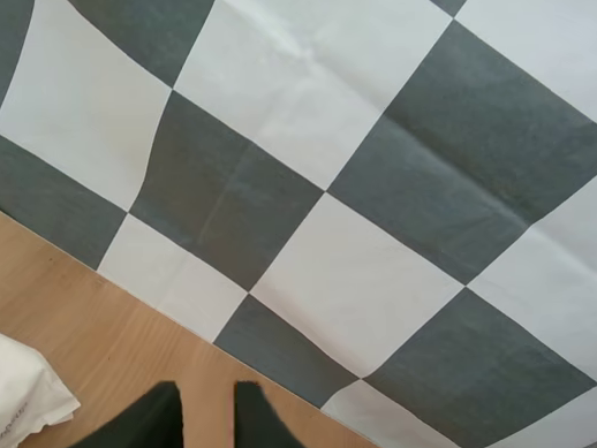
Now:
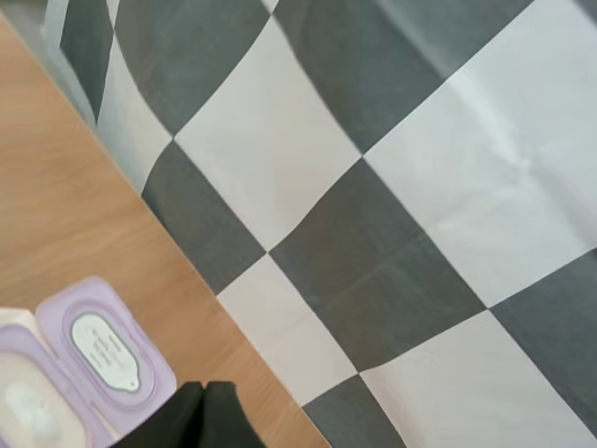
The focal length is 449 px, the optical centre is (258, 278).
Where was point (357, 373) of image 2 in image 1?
[248, 293]
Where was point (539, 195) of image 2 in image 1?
[328, 77]
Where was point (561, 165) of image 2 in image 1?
[335, 45]
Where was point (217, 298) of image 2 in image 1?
[98, 272]
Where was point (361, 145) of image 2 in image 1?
[167, 79]
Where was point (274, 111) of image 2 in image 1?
[79, 71]
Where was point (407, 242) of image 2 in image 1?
[240, 156]
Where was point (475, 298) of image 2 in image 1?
[312, 186]
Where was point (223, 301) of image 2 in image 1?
[104, 273]
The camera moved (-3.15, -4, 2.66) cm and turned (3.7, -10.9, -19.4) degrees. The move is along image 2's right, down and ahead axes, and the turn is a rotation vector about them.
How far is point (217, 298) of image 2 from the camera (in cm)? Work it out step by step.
Same point in image 1: (98, 272)
Lens distortion: small
Without the rotation = (98, 272) rotated by (-3.7, 10.9, 19.4) degrees = (194, 264)
Parallax in y = 264 - 298 = -34 px
Pixels from centre = 264 - 278 = -14 px
Depth = (focal length * move down - pixels from centre * move ahead) / parallax = (449 * (-4) - (-14) * 2.66) / (-34) = (-1796 - (-37.24)) / (-34) = -1758.76 / (-34) = 51.7 cm
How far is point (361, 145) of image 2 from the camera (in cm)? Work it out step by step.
Same point in image 1: (167, 79)
Lens distortion: small
Without the rotation = (167, 79) rotated by (-3.7, 10.9, 19.4) degrees = (317, 109)
Parallax in x = 317 - 361 = -44 px
Pixels from centre = 317 - 258 = 59 px
Depth = (focal length * move right - pixels from centre * move ahead) / parallax = (449 * (-3.15) - 59 * 2.66) / (-44) = (-1414.35 - 156.94) / (-44) = -1571.29 / (-44) = 35.7 cm
